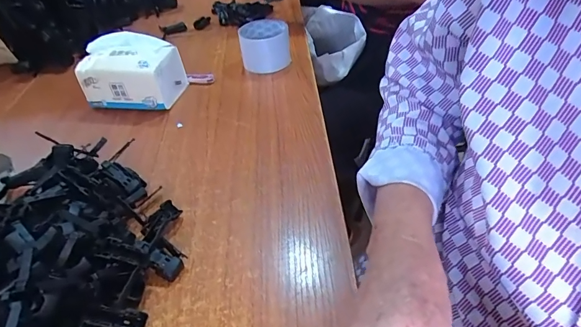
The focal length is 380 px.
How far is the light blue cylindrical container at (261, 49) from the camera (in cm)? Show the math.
Opposite edges: (264, 19), (264, 74)
Actual span: about 9.7 cm
Apparent span = 74 - 19 = 55 px
Depth = focal length * actual span / apparent span = 380 * 9.7 / 55 = 67.0 cm
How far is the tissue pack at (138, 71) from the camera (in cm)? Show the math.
Opposite edges: (74, 70), (185, 71)
Actual span: about 17.4 cm
Apparent span = sqrt((185 - 74)^2 + (71 - 70)^2) = 111 px
Depth = focal length * actual span / apparent span = 380 * 17.4 / 111 = 59.6 cm
